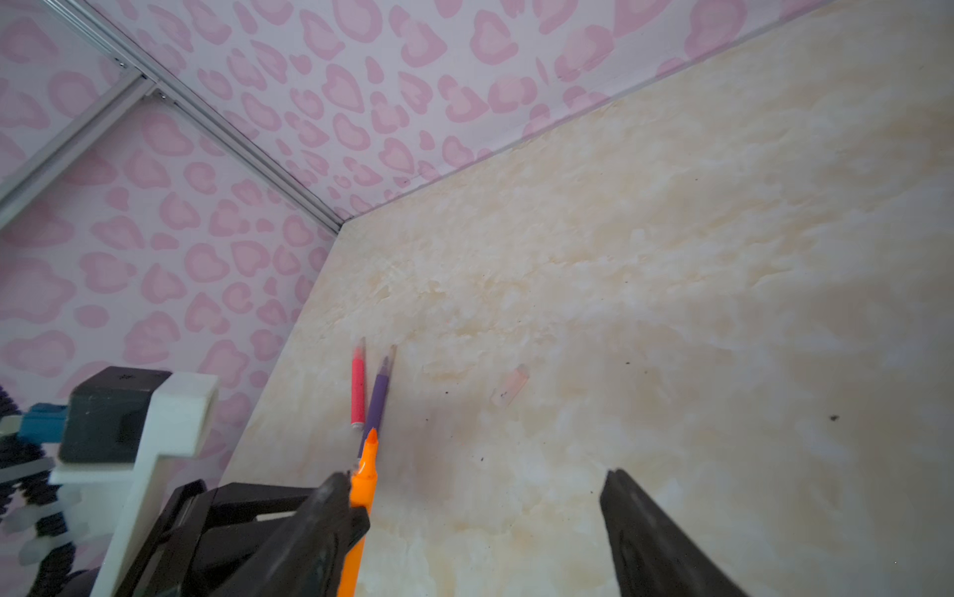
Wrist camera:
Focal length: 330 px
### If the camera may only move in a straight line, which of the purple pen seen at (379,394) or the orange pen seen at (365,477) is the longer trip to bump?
The purple pen.

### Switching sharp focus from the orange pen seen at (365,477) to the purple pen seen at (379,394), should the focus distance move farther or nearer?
Farther.

